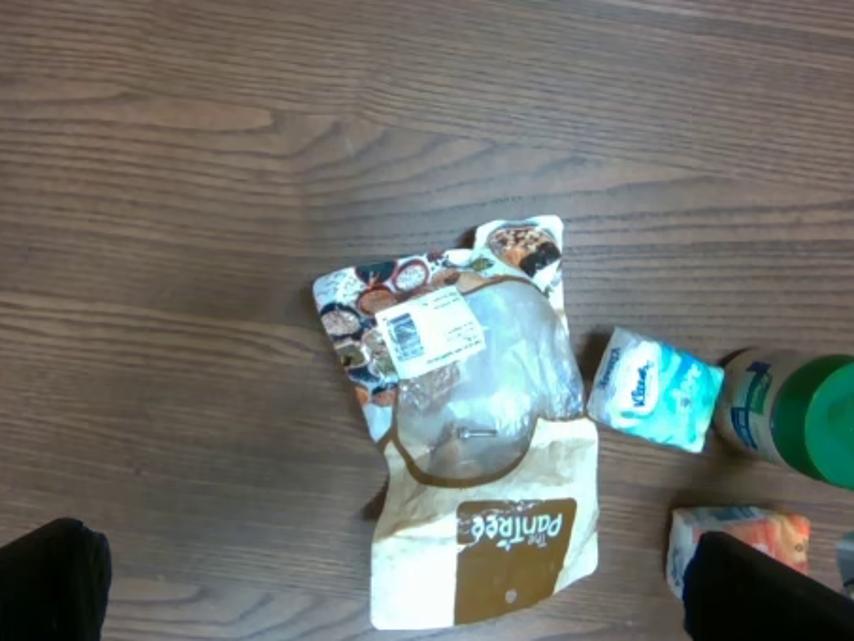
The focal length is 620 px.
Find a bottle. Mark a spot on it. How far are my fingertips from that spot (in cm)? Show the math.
Where the fingertips would meet: at (387, 557), depth ≈ 9.5 cm
Bottle: at (828, 413), depth ≈ 29.3 cm
Forward = object depth - fingertip depth = 29.3 - 9.5 = 19.8 cm
Right of the fingertips ≈ 21.1 cm
Down from the fingertips ≈ 0.2 cm
Straight-line distance = √(forward² + right² + down²) = √(19.8² + 21.1² + 0.2²) = 28.9 cm
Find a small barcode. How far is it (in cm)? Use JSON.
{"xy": [410, 349], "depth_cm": 31.6}
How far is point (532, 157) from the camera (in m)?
0.36
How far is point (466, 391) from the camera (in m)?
0.34
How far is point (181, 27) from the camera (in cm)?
35.0
